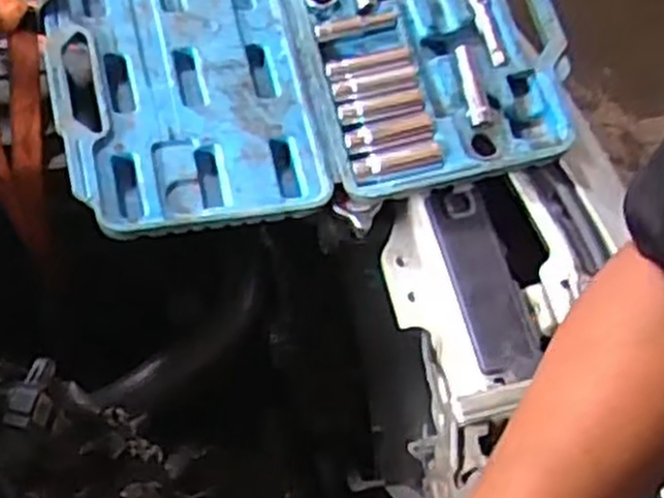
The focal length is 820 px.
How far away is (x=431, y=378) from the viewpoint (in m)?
0.64

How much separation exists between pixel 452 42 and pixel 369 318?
0.747ft

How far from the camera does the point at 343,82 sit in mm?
648

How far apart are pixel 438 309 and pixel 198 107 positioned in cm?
23.8

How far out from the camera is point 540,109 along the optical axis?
2.177 ft

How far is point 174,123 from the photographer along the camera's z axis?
0.60m

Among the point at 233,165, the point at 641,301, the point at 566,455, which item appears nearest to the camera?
the point at 566,455

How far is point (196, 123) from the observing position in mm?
610

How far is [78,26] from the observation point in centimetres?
60.3

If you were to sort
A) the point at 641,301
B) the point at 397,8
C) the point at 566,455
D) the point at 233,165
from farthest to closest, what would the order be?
the point at 397,8 > the point at 233,165 > the point at 641,301 > the point at 566,455

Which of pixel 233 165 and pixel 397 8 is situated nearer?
pixel 233 165

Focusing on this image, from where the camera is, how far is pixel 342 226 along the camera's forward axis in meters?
0.67

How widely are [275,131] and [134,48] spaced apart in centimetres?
12.6

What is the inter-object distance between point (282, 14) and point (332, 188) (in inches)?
6.51

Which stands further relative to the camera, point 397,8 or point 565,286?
point 397,8

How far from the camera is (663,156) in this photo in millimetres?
409

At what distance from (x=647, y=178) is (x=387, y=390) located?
1.012ft

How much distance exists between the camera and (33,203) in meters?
0.66

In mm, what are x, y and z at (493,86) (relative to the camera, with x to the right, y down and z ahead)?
(119, -123, 649)

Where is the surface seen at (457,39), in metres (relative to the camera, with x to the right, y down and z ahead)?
(0.097, -0.165, 0.674)

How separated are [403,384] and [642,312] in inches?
11.24

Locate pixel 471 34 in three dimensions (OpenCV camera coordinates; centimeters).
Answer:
(10.7, -16.9, 67.7)
